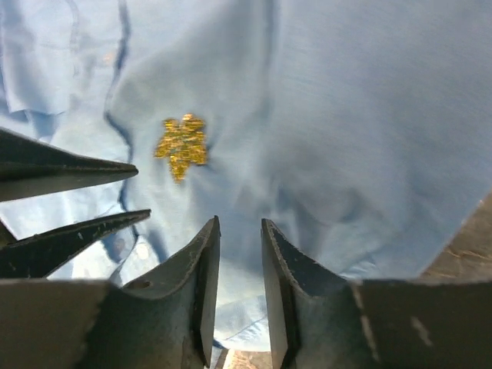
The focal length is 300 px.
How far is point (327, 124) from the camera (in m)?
0.130
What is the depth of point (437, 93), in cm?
11.1
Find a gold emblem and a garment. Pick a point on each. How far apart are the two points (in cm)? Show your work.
Gold emblem: pixel (181, 144), depth ≈ 19.5 cm
Garment: pixel (346, 111), depth ≈ 12.4 cm
Gap across the image ≈ 8.3 cm
Depth gap = 19.5 − 12.4 = 7.1 cm
Straight-line distance = √(gap across the image² + depth gap²) = √(8.3² + 7.1²) = 10.9 cm
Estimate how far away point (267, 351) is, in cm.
18.4
